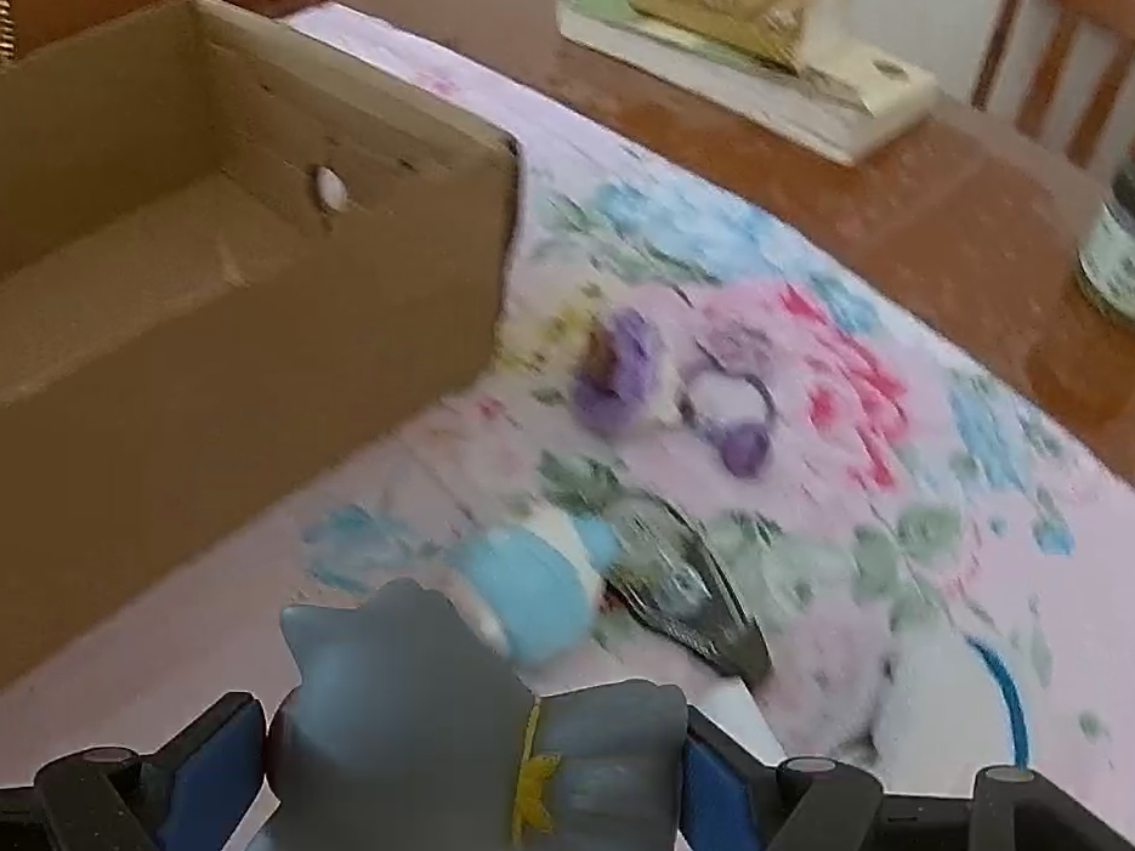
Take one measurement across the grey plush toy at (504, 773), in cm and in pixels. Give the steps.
Actual size ≈ 6.3 cm
Edges: (271, 734), (678, 803)
Apparent size = √((678 − 271)² + (803 − 734)²) = 413 px
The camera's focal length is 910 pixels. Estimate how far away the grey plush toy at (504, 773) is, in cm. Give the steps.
Distance from the camera = focal length × actual size / apparent size = 910 × 6.3 / 413 = 13.9 cm
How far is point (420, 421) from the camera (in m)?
0.347
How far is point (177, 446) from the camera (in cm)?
26.1
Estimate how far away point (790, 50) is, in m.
0.495
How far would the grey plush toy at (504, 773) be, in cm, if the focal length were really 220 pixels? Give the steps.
Distance from the camera = focal length × actual size / apparent size = 220 × 6.3 / 413 = 3.4 cm
